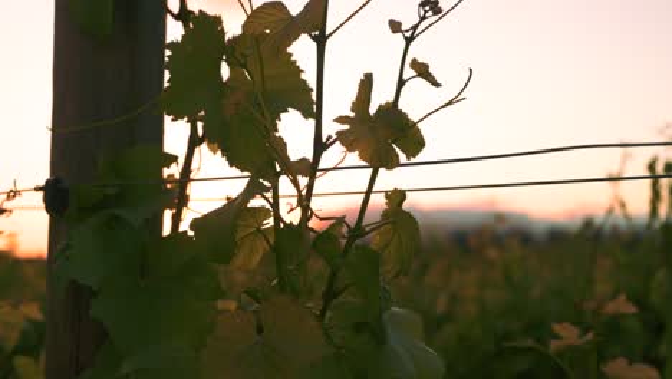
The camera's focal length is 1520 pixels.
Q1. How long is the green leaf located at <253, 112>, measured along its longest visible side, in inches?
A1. 4.6

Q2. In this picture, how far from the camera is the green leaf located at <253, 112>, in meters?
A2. 1.306

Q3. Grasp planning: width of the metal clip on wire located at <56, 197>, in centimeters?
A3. 2.6

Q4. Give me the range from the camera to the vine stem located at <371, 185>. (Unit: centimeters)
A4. 132.3

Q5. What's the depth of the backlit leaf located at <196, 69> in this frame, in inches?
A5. 51.3

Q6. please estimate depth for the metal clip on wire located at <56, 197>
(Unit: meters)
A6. 1.428

